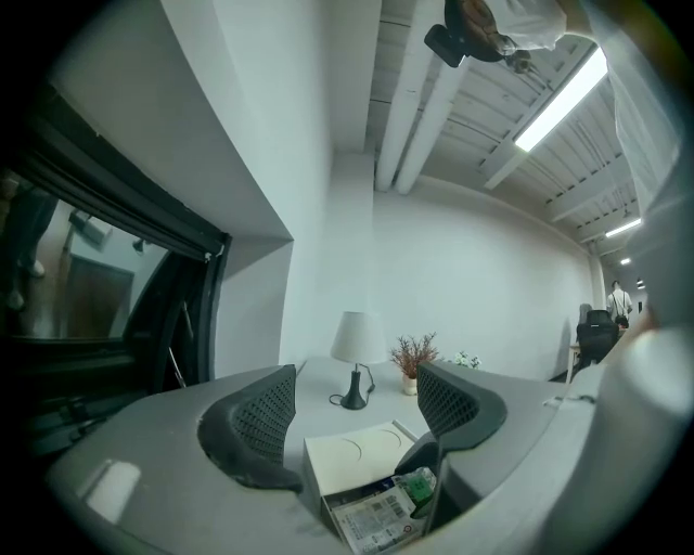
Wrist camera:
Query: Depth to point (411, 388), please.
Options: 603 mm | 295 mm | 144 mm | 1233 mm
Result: 603 mm
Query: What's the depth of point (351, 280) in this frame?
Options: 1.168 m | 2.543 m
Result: 1.168 m
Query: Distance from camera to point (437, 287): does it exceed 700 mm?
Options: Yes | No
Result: Yes
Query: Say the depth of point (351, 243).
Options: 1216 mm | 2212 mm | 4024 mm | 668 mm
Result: 1216 mm
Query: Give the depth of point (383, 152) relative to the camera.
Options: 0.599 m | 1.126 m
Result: 1.126 m
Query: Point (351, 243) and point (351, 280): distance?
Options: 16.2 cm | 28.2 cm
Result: 28.2 cm
